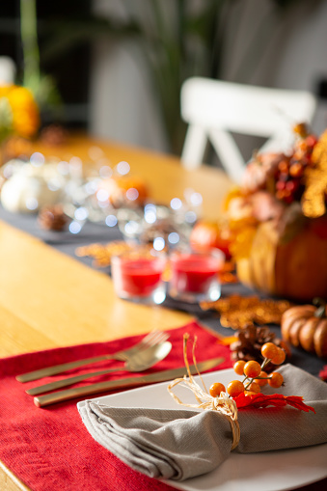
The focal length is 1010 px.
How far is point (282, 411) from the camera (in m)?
0.923
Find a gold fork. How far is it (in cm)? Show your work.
Location: (87, 361)
Edge pixels: (19, 380), (168, 336)
Size in pixels = √((168 − 19)² + (380 − 336)²) = 155 px
Real size ≈ 16.9 cm
Distance from the camera = focal length × real size / size in pixels = 1010 × 16.9 / 155 = 110.1 cm
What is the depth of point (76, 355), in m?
1.099
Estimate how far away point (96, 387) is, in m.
1.008
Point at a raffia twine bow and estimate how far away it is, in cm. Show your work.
Location: (205, 395)
Edge pixels: (183, 337), (239, 438)
Size in pixels = √((239 − 183)² + (438 − 337)²) = 115 px
Real size ≈ 10.3 cm
Distance from the camera = focal length × real size / size in pixels = 1010 × 10.3 / 115 = 90.5 cm
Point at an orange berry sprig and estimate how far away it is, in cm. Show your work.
Location: (254, 373)
Edge pixels: (212, 396), (286, 355)
Size in pixels = √((286 − 212)² + (396 − 355)²) = 85 px
Real size ≈ 7.8 cm
Distance from the camera = focal length × real size / size in pixels = 1010 × 7.8 / 85 = 92.7 cm
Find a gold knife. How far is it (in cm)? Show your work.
Location: (122, 382)
Edge pixels: (34, 401), (223, 361)
Size in pixels = √((223 − 34)² + (401 − 361)²) = 193 px
Real size ≈ 19.3 cm
Distance from the camera = focal length × real size / size in pixels = 1010 × 19.3 / 193 = 101.0 cm
